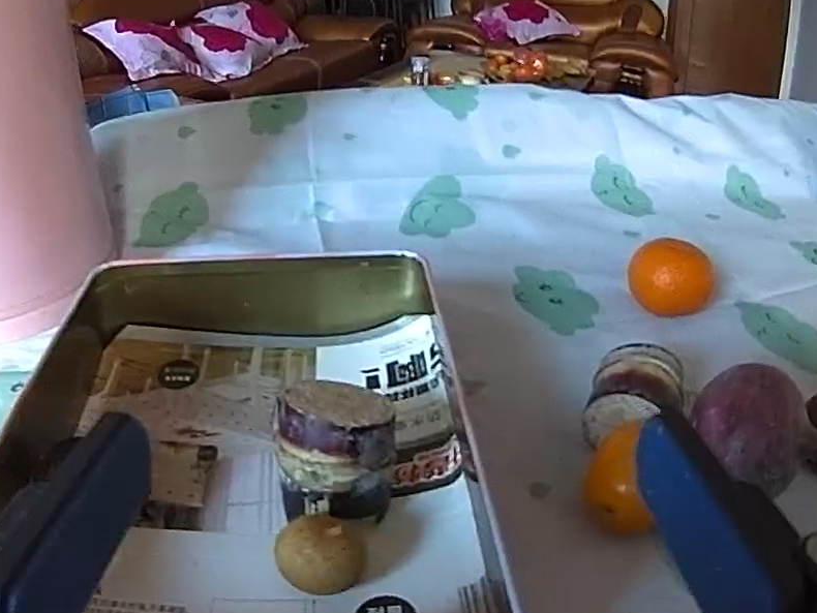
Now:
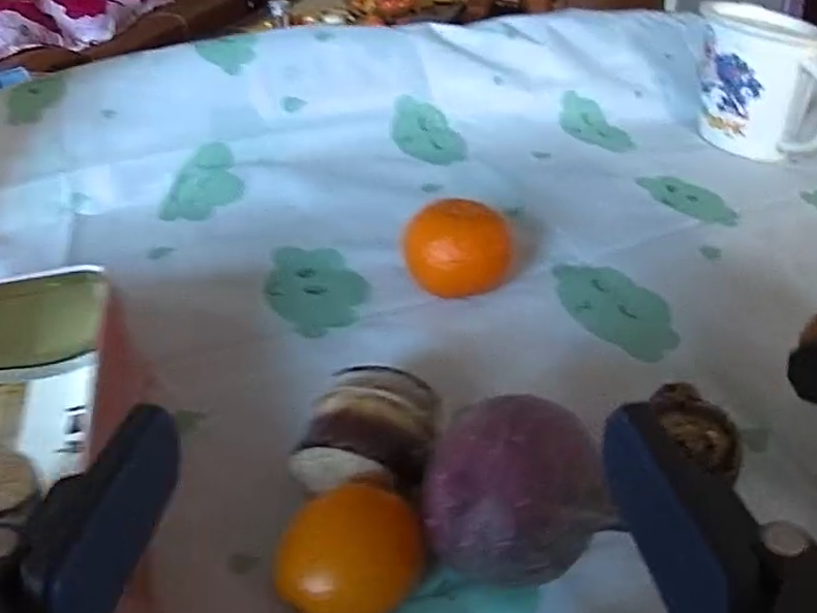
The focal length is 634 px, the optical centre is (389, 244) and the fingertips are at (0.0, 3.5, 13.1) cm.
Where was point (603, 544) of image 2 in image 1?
[801, 479]
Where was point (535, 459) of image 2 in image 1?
[777, 397]
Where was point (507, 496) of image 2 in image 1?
[762, 420]
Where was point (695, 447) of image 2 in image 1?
out of view
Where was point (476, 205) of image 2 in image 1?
[686, 243]
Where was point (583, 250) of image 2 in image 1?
[755, 292]
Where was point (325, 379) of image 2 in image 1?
[596, 358]
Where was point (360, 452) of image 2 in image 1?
[647, 398]
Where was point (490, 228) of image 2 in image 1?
[699, 263]
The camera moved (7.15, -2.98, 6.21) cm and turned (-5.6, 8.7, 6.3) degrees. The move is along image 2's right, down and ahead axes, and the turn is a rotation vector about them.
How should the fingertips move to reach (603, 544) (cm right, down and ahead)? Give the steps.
In image 1: (801, 479)
Lens distortion: too large to triangulate
Depth ≈ 16.4 cm
Right of the camera ≈ 6.3 cm
Down from the camera ≈ 8.8 cm
From the fingertips = (right, down, depth) − fingertips = (6.3, 8.8, 16.4) − (0.0, 3.5, 13.1) = (6.3, 5.3, 3.3) cm
Is that point where the fingertips would close? no
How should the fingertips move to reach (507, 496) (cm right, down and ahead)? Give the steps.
In image 1: (762, 420)
Lens distortion: significant, but it mostly cancels in the depth
Without the rotation = (762, 420) rotated by (5.6, -8.7, -6.3) degrees = (649, 312)
Disparity in y = 312 − 496 = -184 px
Pixels from centre = 312 − 244 = 68 px
Depth = (focal length × move down − pixels from centre × move ahead) / disparity = (634 × (-2.98) − 68 × 6.21) / (-184) = (-1889.32 − 422.28) / (-184) = -2311.6 / (-184) = 12.6 cm
Right of the camera ≈ 2.5 cm
Down from the camera ≈ 5.4 cm
From the fingertips = (right, down, depth) − fingertips = (2.5, 5.4, 12.6) − (0.0, 3.5, 13.1) = (2.5, 1.9, -0.5) cm
Is that point where the fingertips would close? maybe
